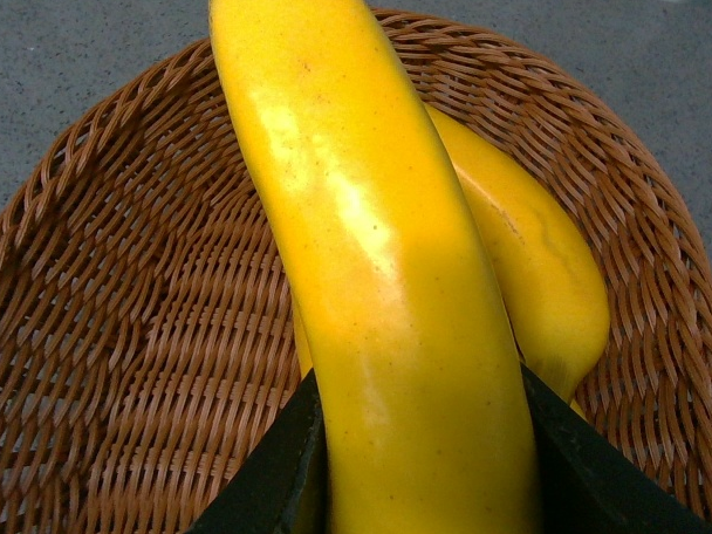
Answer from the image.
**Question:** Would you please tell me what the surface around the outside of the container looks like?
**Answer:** It is a grey surface with small speckles.

**Question:** What's the 3D distance the spot at pixel [70, 177] to the yellow banana seen at [371, 241]? Give it in m. Number only.
**Answer:** 0.155

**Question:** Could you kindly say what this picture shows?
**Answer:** The picture shows a yellow banana between dark gripper fingers, above a brown wicker basket holding more yellow fruit.

**Question:** How far is the yellow banana seen at [371, 241] from me, looking through this camera? Give it in m. Number only.
**Answer:** 0.074

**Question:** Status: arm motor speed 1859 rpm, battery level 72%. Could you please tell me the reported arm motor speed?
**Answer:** The reported arm motor speed is 1859 rpm.

**Question:** distance from the spot at pixel [697, 189] to the spot at pixel [16, 90]? Give it in m. Number only.
**Answer:** 0.411

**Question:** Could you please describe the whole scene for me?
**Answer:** A large yellow banana is held up close to the camera between the dark fingers of a gripper. Behind it is a round, brown woven basket with more yellow fruit inside. The basket rests on a grey, speckled surface.

